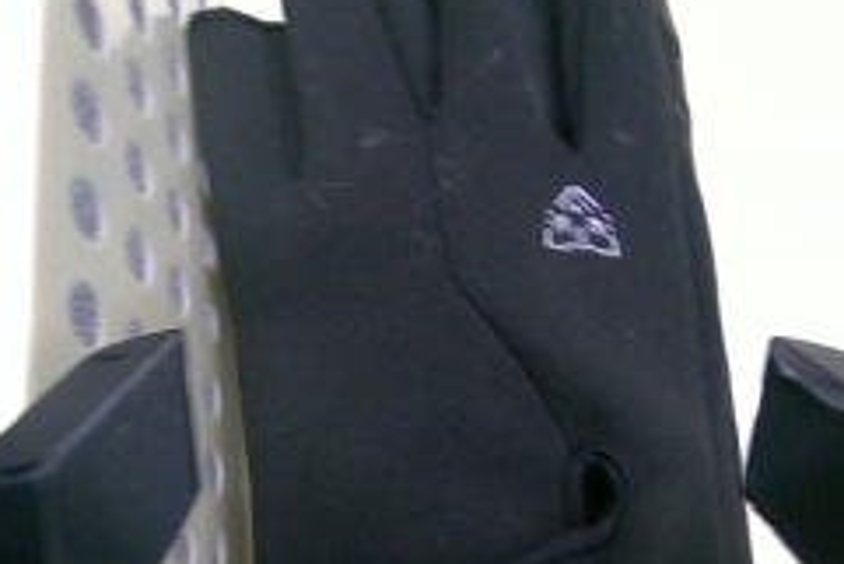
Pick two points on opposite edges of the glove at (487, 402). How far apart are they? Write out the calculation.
Physical size ≈ 8.7 cm
Edges: (248, 426), (726, 380)
Size in the image = √((726 − 248)² + (426 − 380)²) = 480 px
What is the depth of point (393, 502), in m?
0.124
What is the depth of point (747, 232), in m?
0.164
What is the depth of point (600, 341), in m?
0.130
